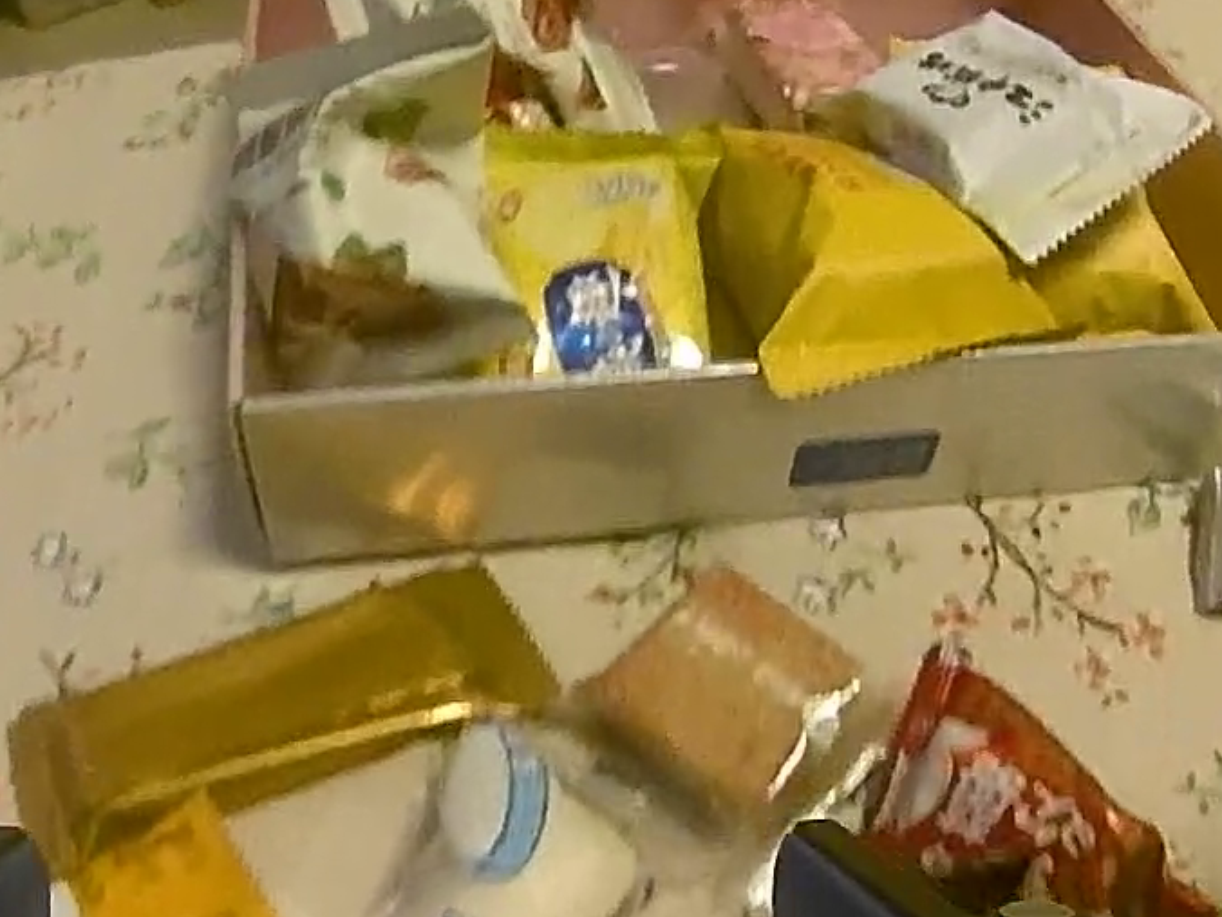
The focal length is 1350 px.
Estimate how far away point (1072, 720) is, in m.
0.244
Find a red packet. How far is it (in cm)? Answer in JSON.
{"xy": [989, 802], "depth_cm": 20.1}
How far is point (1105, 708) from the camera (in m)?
0.245
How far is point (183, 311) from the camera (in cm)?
34.4
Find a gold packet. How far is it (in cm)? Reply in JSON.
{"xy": [246, 720], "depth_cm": 25.2}
